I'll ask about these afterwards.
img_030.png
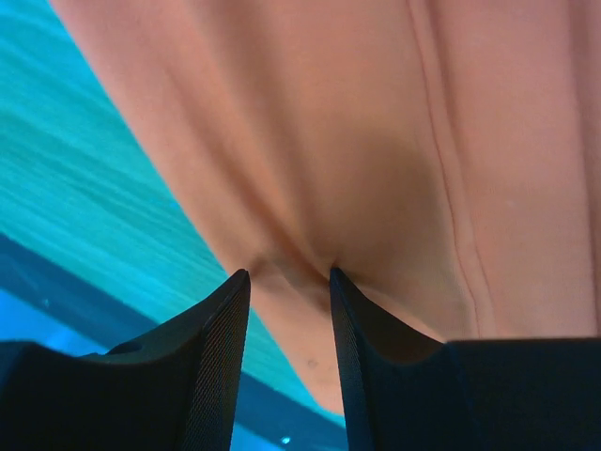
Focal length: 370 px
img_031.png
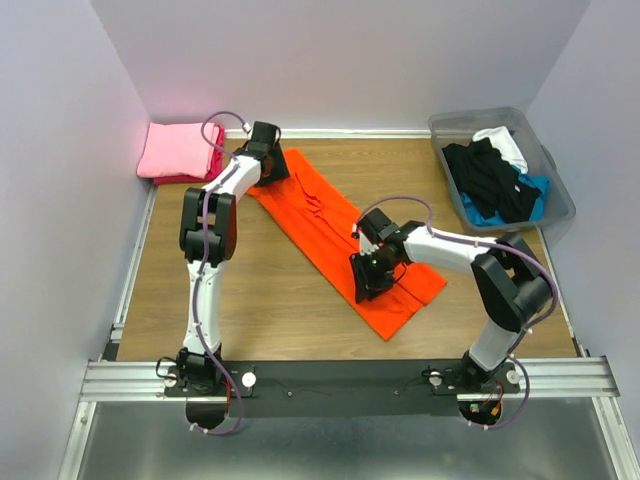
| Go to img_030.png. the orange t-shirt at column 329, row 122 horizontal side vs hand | right |
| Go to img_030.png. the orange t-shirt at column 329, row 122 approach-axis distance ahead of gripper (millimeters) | 13 |
